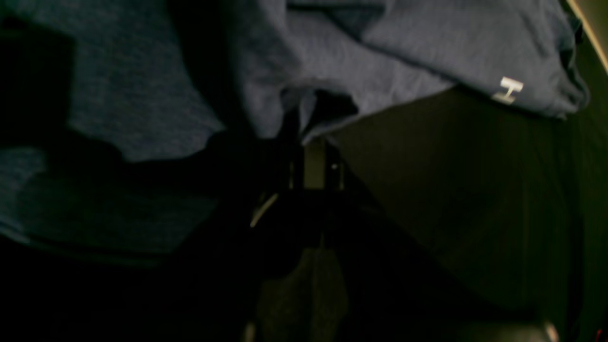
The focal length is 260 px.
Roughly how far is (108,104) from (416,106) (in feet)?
0.555

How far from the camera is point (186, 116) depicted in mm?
105

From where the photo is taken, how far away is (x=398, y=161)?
6.41 inches

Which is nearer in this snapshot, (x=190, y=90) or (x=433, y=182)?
(x=190, y=90)

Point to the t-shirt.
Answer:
(427, 42)

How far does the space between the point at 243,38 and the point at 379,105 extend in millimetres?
85

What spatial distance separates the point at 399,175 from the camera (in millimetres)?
162

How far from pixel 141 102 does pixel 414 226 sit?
16.0 cm

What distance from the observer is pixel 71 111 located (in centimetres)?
9.0

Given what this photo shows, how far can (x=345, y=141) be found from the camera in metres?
0.145

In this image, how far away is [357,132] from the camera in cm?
15.1

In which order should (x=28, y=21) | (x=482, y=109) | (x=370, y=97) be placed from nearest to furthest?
(x=28, y=21)
(x=370, y=97)
(x=482, y=109)

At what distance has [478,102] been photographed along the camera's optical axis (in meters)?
0.209

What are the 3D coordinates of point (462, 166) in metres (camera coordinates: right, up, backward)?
(0.114, 0.005, -0.192)

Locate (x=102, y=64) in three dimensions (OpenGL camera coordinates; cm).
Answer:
(-7.6, 4.1, -9.4)

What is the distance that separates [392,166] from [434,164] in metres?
0.040

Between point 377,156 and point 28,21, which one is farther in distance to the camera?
point 377,156

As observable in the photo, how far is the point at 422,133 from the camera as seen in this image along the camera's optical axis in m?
0.175
